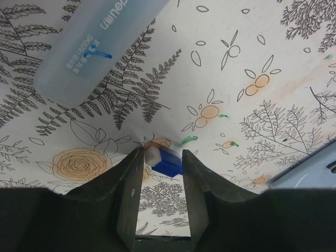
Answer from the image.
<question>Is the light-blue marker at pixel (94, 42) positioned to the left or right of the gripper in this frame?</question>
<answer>For the light-blue marker at pixel (94, 42), it's left.</answer>
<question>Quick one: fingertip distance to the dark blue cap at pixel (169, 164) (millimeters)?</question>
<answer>The dark blue cap at pixel (169, 164) is 10 millimeters away.</answer>
